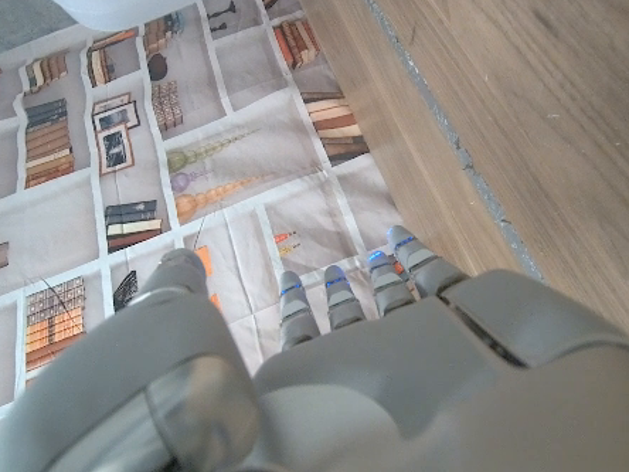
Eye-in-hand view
the spot at pixel [267, 94] depth (from camera) (meters): 0.722
depth at the spot at pixel [262, 65] (meters): 0.760
the spot at pixel [499, 182] depth value (meters): 0.259
closer to viewer the spot at pixel [218, 158] vs the spot at pixel [456, 224]: spot at pixel [456, 224]
depth at the spot at pixel [238, 64] (meters): 0.774
the spot at pixel [618, 296] distance from lens (meters): 0.180
direct distance the spot at pixel [618, 296]–the spot at pixel [262, 65] (meters): 0.765
est. distance the spot at pixel [218, 158] to the spot at pixel [238, 64] (meters): 0.238
